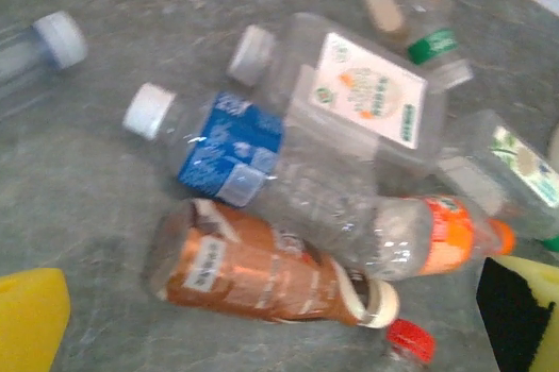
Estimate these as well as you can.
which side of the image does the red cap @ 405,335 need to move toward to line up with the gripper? left
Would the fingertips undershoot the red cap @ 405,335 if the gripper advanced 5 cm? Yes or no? yes
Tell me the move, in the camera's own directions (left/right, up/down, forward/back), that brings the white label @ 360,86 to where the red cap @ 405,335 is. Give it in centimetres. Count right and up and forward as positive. 2.3, -16.4, -3.0
